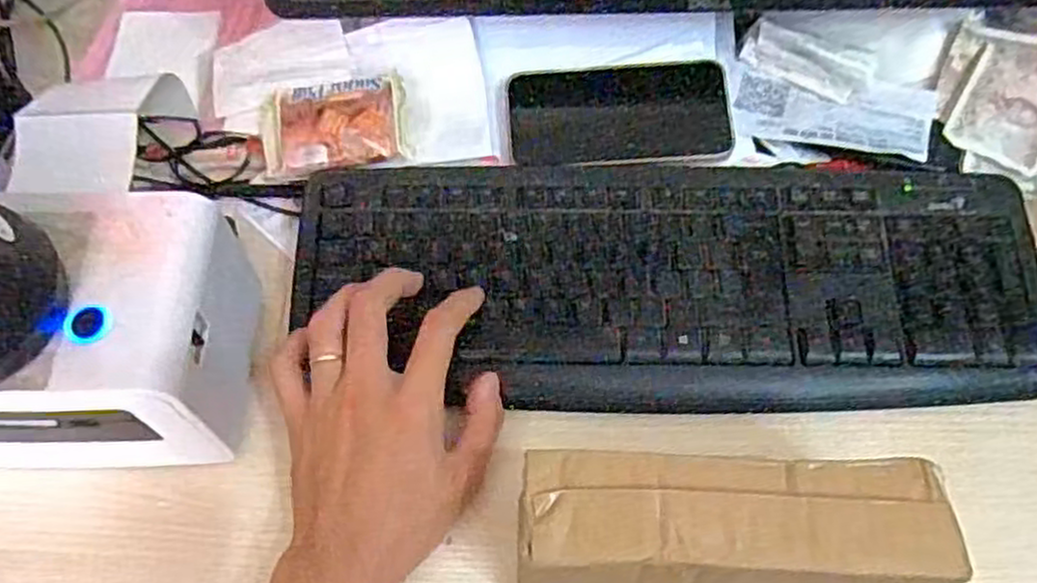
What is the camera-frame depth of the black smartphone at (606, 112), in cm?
51.2
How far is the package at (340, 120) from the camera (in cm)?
50.3
